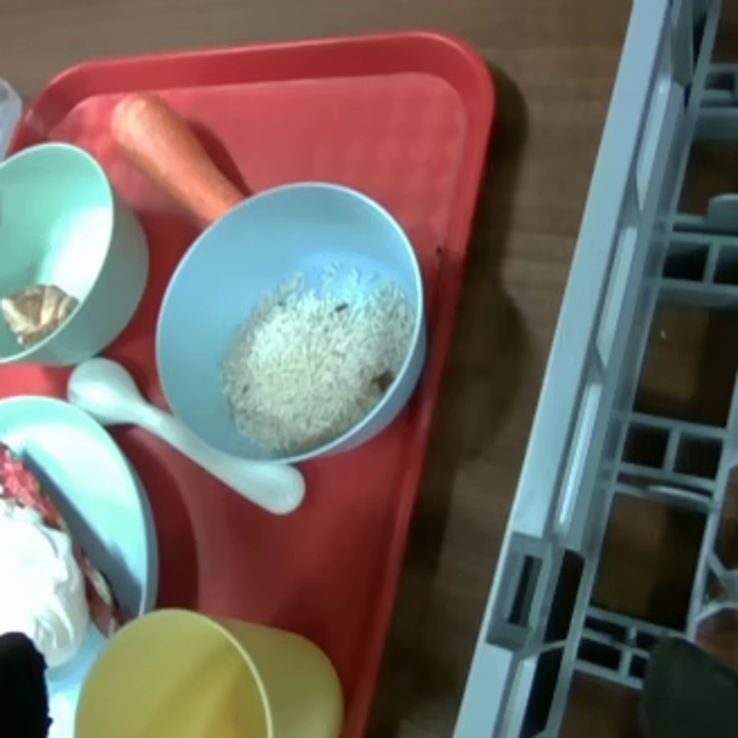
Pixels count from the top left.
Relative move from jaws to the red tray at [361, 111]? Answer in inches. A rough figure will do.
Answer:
right by 0; up by 2; forward by 12
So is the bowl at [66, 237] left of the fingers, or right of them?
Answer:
left
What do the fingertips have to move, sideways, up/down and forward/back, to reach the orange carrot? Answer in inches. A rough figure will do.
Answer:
left by 4; up by 1; forward by 12
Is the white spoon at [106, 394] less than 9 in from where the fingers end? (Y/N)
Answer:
N
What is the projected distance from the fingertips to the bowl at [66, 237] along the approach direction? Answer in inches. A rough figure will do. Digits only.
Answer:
14
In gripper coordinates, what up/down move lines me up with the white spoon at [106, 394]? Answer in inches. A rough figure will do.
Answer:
down by 3
